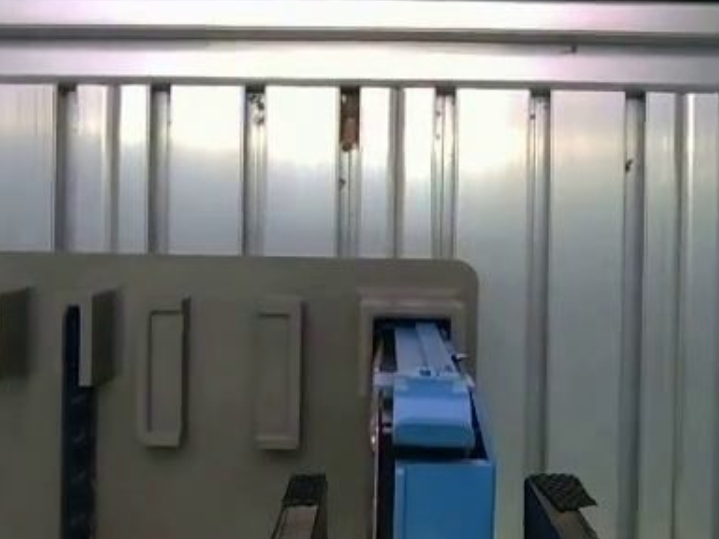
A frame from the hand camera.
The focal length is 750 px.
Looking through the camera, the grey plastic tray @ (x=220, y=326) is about 307 millimeters away.
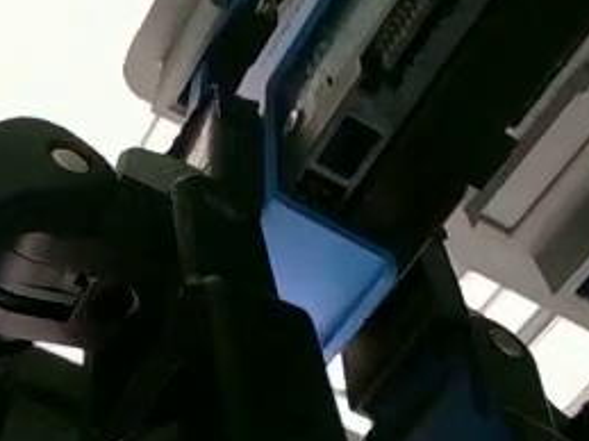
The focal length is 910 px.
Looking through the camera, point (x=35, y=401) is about 1341 millimeters away.
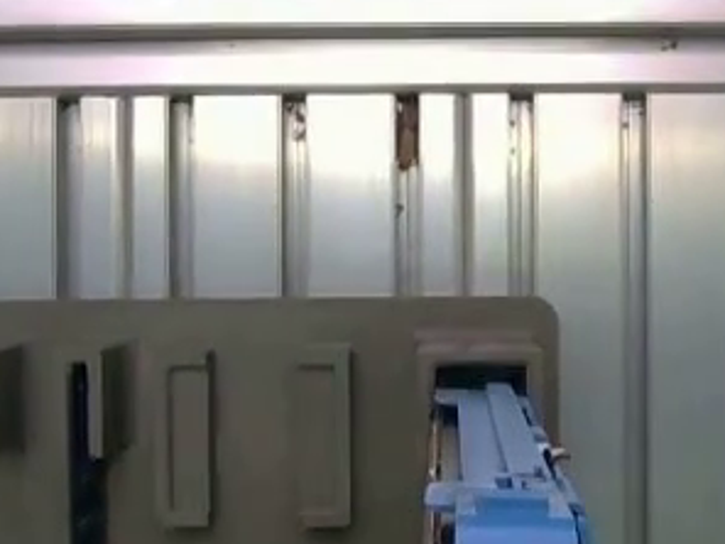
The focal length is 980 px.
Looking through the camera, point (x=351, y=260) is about 342 millimeters away.
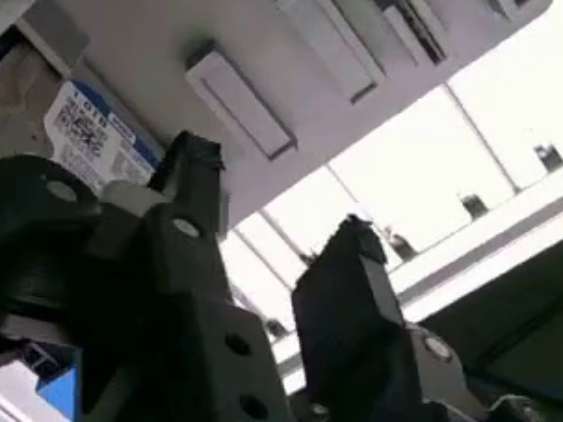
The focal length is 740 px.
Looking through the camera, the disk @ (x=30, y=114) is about 241 millimeters away.
